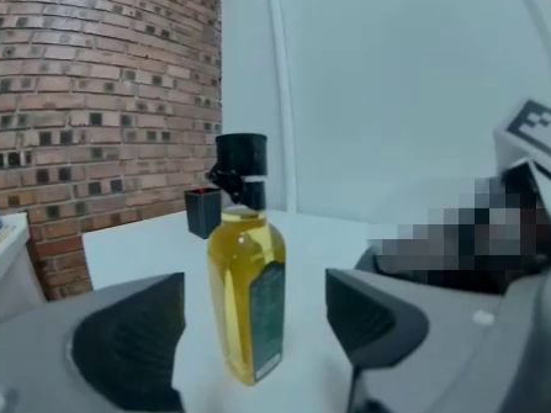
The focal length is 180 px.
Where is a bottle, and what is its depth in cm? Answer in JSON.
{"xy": [247, 252], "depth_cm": 9.7}
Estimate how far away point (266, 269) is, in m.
0.10
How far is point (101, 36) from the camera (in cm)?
45.8
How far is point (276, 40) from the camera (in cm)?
60.3
